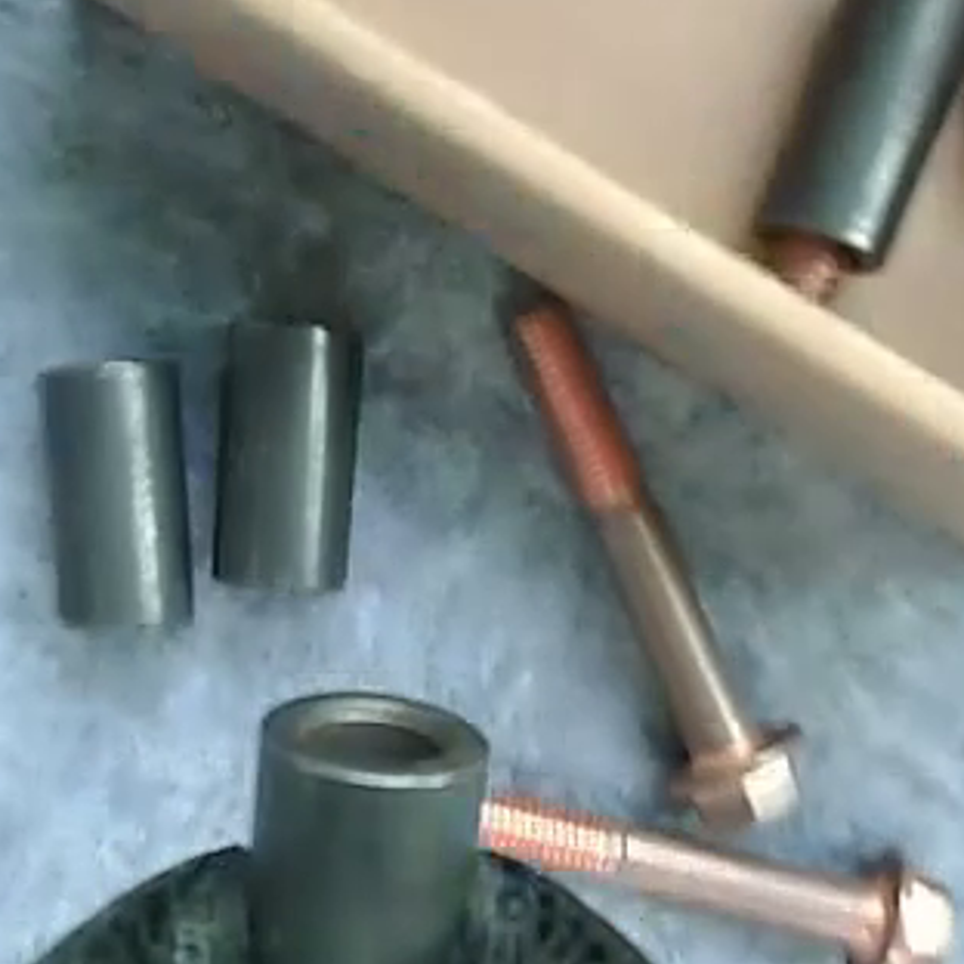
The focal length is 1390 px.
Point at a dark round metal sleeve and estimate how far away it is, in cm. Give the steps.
Location: (369, 780)
Endpoints: (251, 921), (451, 938)
Size in pixels = sqrt((451 - 251)^2 + (938 - 921)^2) = 201 px
Real size: about 1.6 cm
Depth = focal length * real size / size in pixels = 1390 * 1.6 / 201 = 11.1 cm
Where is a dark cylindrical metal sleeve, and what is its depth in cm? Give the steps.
Location: (115, 461)
Endpoints: (106, 362), (126, 624)
Size in pixels = sqrt((126 - 106)^2 + (624 - 362)^2) = 263 px
Real size: about 3.3 cm
Depth = focal length * real size / size in pixels = 1390 * 3.3 / 263 = 17.4 cm
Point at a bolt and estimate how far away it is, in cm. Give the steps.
Location: (739, 780)
Endpoints: (571, 309), (755, 824)
Size in pixels = sqrt((755 - 571)^2 + (824 - 309)^2) = 547 px
Real size: about 7.3 cm
Depth = focal length * real size / size in pixels = 1390 * 7.3 / 547 = 18.6 cm
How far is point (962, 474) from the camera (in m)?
0.150
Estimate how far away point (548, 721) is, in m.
0.196
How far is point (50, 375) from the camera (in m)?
0.177
